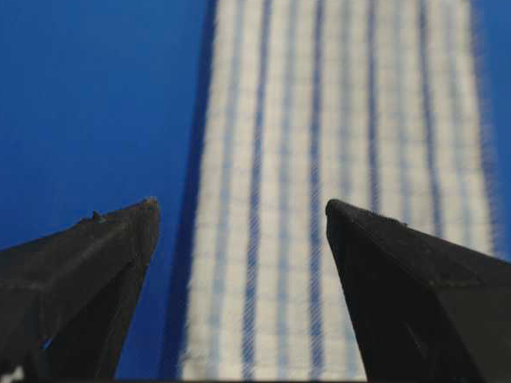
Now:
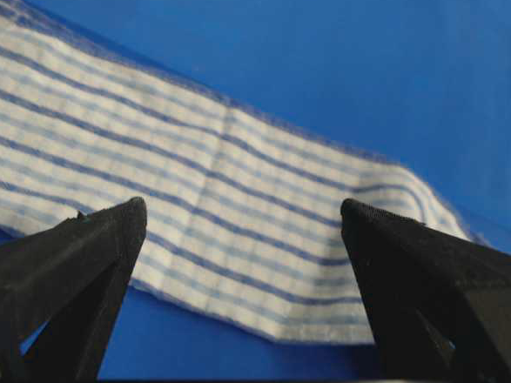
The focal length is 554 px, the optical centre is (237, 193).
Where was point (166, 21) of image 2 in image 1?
out of view
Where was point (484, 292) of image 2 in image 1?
on the gripper
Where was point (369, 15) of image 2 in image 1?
out of view
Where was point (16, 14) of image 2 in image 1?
out of view
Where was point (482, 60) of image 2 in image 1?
out of view
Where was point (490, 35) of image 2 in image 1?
out of view
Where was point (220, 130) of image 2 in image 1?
out of view
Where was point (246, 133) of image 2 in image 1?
out of view
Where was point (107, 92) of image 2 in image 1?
out of view
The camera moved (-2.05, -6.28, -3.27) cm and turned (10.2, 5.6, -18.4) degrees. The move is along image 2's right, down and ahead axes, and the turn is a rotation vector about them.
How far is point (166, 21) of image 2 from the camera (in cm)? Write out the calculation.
Match in image 1: out of view, so can't triangulate
Estimated depth ≈ 37.6 cm
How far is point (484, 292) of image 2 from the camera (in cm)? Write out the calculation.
Match in image 1: it moves with the camera, so can't triangulate
Estimated depth ≈ 9.2 cm
